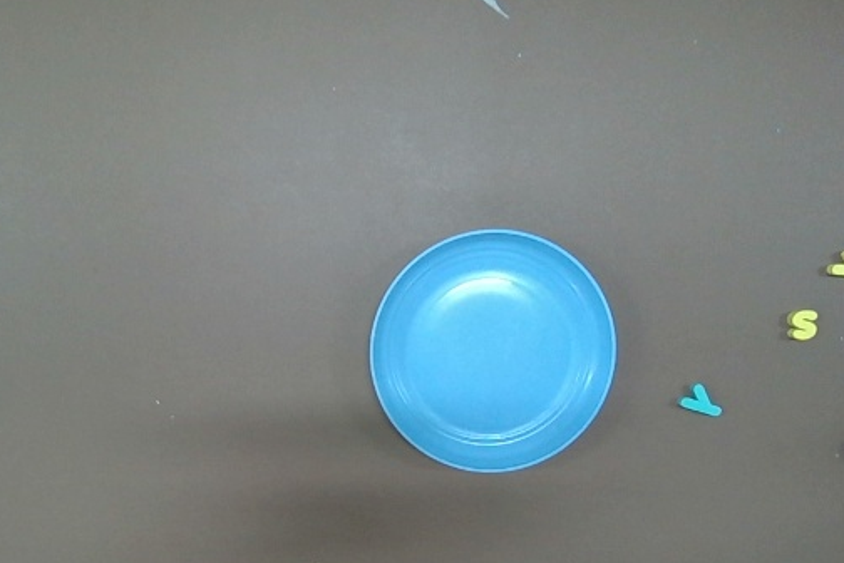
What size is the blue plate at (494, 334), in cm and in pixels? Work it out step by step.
Physical size ~ 19.6 cm
Edges: (370, 351), (615, 351)
Size in the image = 615 - 370 = 245 px
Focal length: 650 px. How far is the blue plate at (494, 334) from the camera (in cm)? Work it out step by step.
Depth = focal length * physical size / size in the image = 650 * 19.6 / 245 = 52.0 cm
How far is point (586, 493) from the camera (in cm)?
56.2
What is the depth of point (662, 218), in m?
0.526
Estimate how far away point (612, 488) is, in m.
0.560
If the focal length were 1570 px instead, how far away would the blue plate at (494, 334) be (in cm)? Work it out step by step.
Depth = focal length * physical size / size in the image = 1570 * 19.6 / 245 = 125.6 cm
